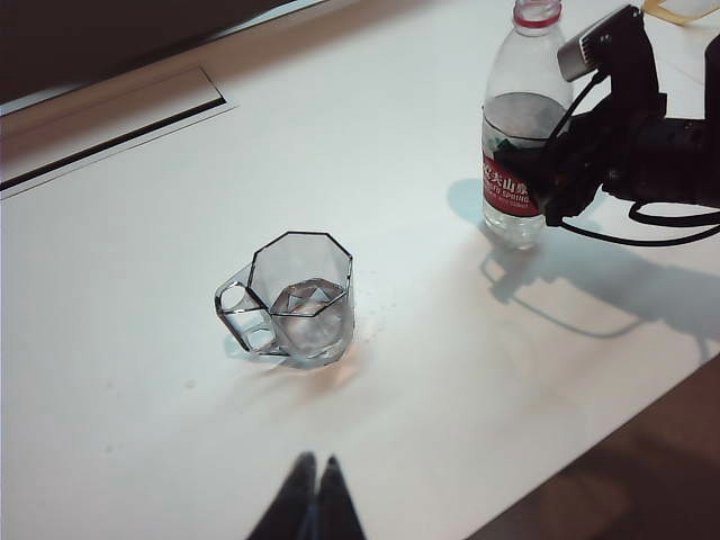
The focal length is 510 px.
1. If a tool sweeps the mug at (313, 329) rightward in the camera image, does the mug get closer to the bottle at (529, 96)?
Yes
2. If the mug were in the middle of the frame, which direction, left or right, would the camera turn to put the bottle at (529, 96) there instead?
Right
